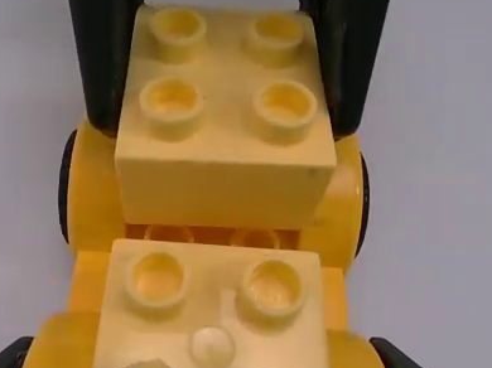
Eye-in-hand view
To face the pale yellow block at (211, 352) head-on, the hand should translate 2 millimeters to the right and 25 millimeters up.
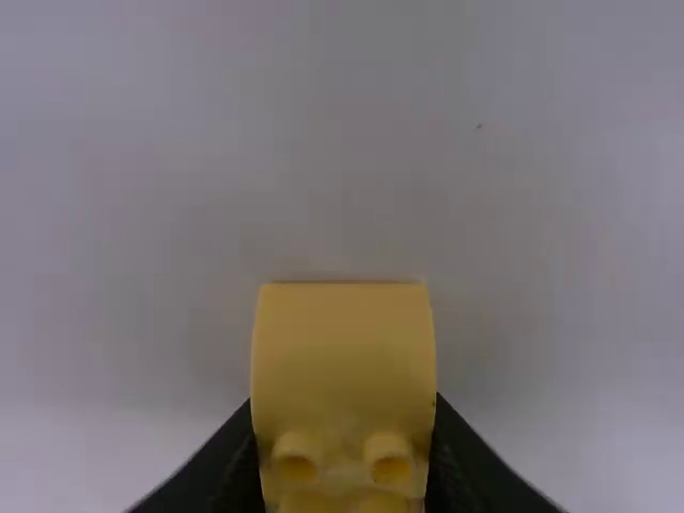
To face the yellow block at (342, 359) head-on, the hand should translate 1 millimeter to the left and 26 millimeters up.
